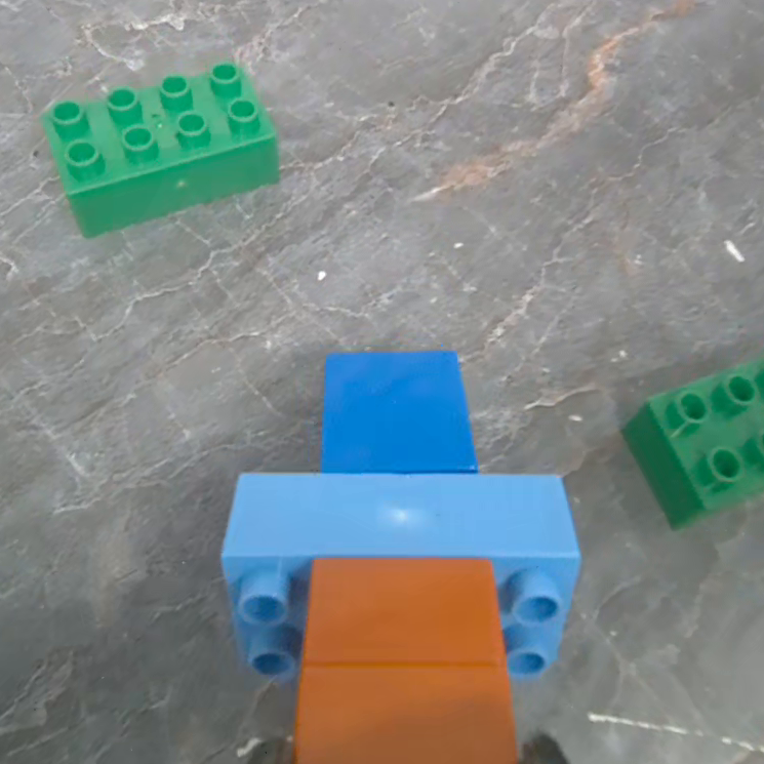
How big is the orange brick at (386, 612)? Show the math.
Real size ≈ 3.1 cm
Edge pixels: (307, 612), (498, 613)
Size in pixels = √((498 - 307)² + (613 - 612)²) = 191 px
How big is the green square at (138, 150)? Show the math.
Real size ≈ 6.2 cm
Edge pixels: (60, 174), (267, 113)
Size in pixels = √((267 - 60)² + (174 - 113)²) = 216 px
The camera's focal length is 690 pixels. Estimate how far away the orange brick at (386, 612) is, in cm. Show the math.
Depth = focal length × real size / size in pixels = 690 × 3.1 / 191 = 11.2 cm
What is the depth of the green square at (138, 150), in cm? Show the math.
Depth = focal length × real size / size in pixels = 690 × 6.2 / 216 = 19.8 cm
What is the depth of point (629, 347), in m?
0.219
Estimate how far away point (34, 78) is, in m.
0.239
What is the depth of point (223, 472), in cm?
18.6
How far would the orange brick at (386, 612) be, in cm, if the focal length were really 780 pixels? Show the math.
Depth = focal length × real size / size in pixels = 780 × 3.1 / 191 = 12.7 cm
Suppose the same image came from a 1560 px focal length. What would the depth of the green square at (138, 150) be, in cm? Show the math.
Depth = focal length × real size / size in pixels = 1560 × 6.2 / 216 = 44.8 cm
